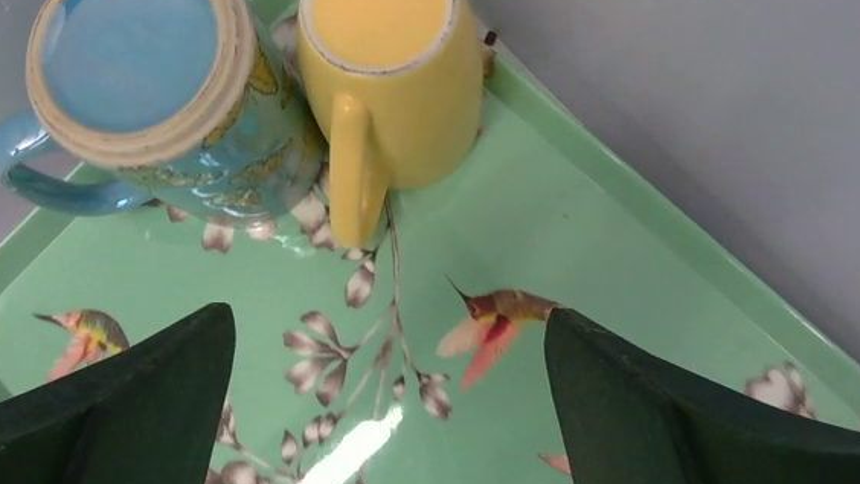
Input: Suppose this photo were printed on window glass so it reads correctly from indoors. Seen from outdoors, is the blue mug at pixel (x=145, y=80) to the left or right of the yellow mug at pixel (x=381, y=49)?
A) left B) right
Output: B)
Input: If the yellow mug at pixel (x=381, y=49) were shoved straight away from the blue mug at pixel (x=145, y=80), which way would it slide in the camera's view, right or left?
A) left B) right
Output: B)
